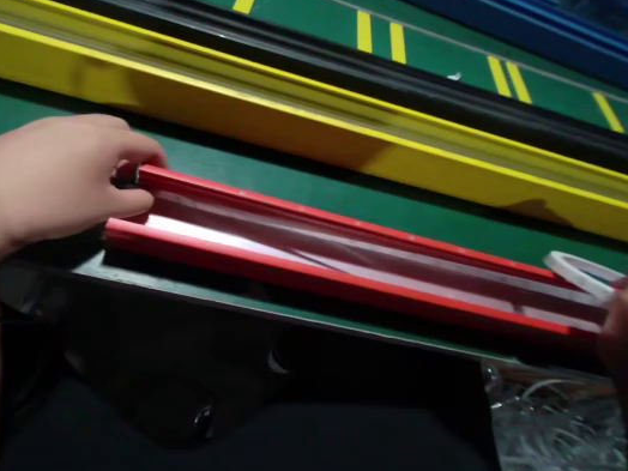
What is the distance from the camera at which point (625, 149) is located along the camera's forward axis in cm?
54.3

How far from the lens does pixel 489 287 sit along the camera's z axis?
35.5 centimetres

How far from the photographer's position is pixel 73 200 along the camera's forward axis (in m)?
0.164

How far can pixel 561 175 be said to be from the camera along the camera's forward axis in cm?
40.4

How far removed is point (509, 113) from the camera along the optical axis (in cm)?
46.0

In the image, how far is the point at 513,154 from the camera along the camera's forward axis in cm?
38.7

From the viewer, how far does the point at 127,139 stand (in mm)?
192
